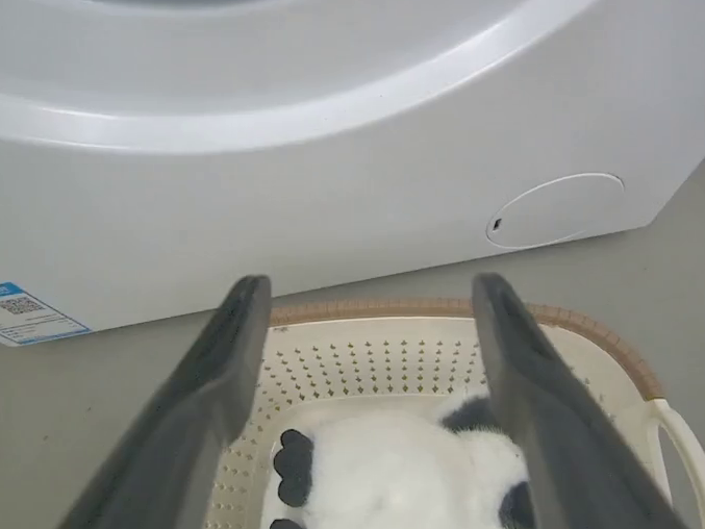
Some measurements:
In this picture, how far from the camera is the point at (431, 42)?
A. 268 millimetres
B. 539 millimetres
A.
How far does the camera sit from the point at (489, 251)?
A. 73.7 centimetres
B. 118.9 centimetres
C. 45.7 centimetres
C.
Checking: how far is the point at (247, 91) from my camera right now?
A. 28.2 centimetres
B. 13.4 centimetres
A.
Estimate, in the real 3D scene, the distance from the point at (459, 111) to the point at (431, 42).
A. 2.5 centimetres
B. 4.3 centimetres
B.
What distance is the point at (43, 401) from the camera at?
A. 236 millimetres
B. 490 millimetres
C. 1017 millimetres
B.
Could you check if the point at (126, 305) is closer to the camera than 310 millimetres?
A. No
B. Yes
A.
